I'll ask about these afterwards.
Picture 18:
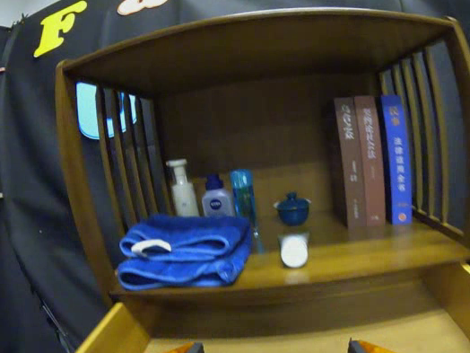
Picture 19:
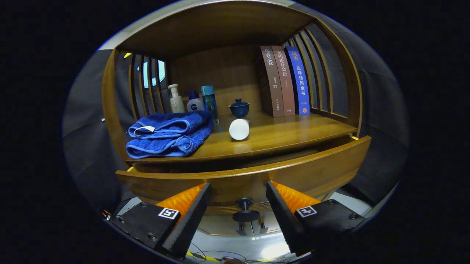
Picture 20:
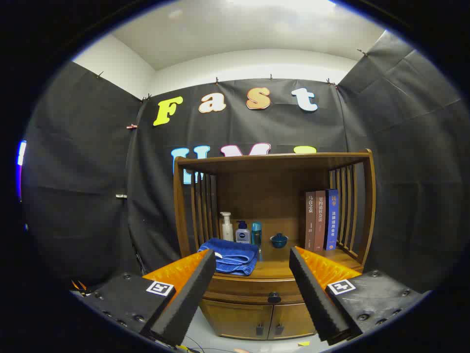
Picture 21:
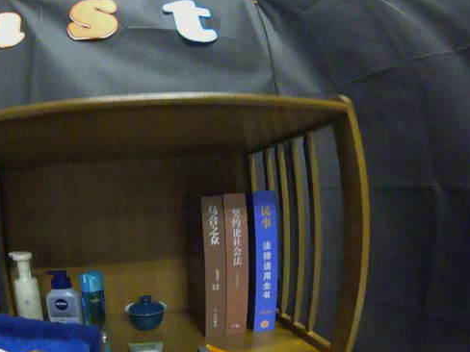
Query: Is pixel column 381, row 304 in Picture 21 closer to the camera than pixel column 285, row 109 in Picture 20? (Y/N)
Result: Y
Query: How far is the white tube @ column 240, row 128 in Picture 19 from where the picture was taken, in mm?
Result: 208
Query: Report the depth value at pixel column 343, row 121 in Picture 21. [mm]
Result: 400
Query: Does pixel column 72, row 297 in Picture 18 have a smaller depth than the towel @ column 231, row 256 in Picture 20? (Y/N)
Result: N
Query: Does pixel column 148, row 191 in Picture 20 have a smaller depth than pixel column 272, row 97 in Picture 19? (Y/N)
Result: N
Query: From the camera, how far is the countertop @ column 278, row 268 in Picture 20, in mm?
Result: 399
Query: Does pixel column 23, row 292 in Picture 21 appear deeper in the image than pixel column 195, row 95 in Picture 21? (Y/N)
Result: Y
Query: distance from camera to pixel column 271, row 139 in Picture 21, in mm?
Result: 563
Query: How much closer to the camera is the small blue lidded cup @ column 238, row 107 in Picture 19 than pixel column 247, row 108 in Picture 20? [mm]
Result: 730
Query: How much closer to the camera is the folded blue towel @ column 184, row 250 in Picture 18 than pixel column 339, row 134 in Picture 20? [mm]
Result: 574
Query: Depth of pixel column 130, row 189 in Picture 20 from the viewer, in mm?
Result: 1089
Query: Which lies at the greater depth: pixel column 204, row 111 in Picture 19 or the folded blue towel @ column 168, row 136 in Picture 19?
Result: pixel column 204, row 111 in Picture 19
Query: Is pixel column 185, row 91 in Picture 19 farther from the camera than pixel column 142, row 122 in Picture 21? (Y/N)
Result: Y
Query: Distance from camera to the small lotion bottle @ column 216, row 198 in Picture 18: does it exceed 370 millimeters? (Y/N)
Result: Y
